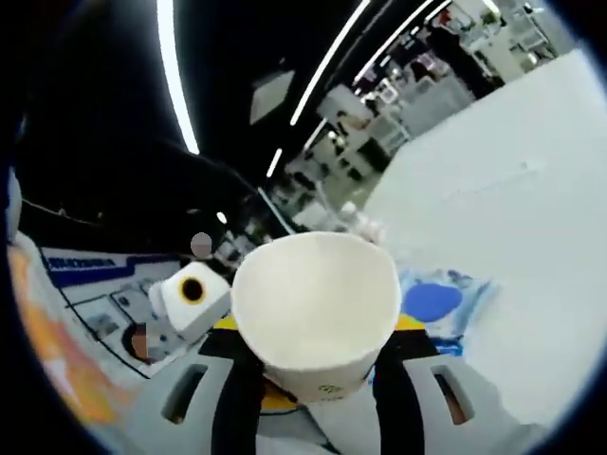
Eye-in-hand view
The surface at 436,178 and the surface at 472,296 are 0.43 m apart.
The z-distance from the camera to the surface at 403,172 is 0.79 m.
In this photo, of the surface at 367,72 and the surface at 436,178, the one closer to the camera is the surface at 436,178.
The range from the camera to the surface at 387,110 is 2.56 m.
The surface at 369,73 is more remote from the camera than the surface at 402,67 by 0.50 m.
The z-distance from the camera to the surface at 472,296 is 0.20 m.
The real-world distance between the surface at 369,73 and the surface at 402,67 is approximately 0.68 m.
